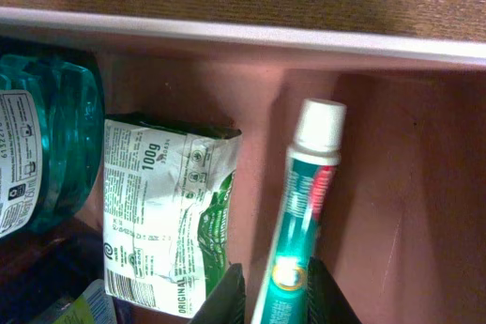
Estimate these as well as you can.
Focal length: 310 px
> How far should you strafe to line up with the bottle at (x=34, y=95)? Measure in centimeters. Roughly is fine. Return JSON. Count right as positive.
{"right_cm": -9}
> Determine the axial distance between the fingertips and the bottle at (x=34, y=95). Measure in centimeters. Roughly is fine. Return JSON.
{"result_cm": 4}
